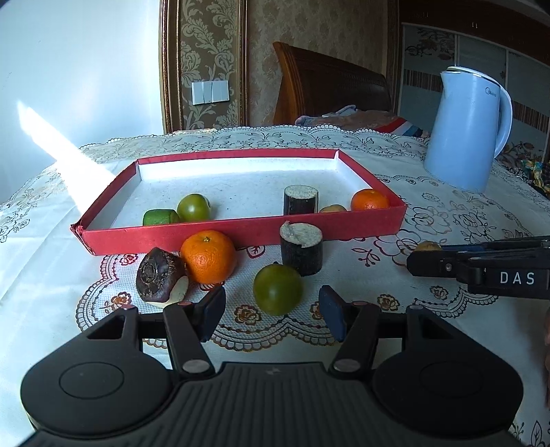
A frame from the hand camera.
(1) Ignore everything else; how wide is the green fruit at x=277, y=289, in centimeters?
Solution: 3.2 cm
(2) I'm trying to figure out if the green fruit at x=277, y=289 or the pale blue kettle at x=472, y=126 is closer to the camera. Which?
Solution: The green fruit
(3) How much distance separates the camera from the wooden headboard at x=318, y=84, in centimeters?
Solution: 127.8 cm
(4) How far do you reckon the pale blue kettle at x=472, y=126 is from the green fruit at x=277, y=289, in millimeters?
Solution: 457 mm
